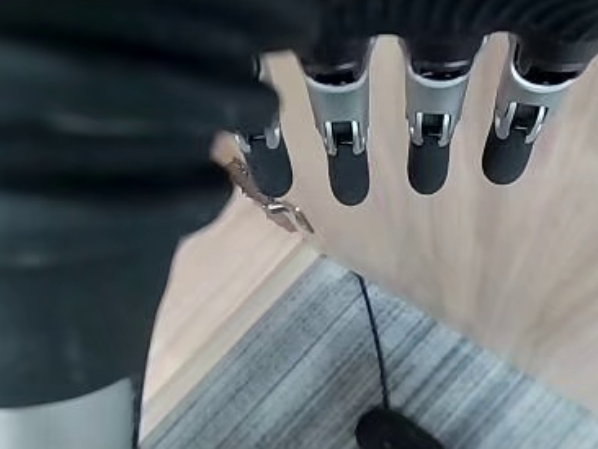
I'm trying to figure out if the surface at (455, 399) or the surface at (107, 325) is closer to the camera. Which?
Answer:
Looks like the surface at (107, 325).
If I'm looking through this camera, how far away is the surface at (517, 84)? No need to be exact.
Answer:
It's roughly 12cm from the lens.
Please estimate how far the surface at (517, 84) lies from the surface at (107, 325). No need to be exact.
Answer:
About 10cm apart.
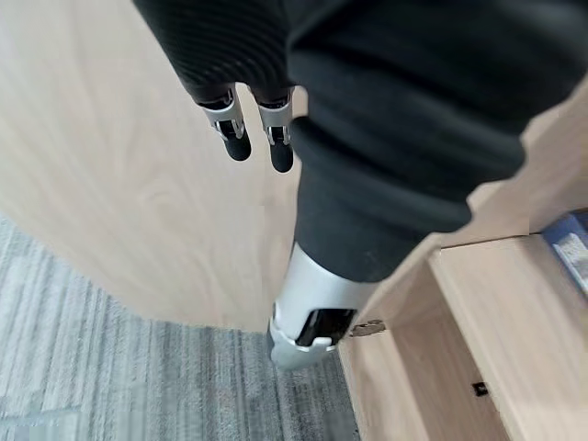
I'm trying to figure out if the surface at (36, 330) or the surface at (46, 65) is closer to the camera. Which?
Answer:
Looks like the surface at (46, 65).
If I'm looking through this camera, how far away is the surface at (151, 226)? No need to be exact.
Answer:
It's roughly 28cm from the lens.
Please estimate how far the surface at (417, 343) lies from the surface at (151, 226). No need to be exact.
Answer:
About 55cm apart.
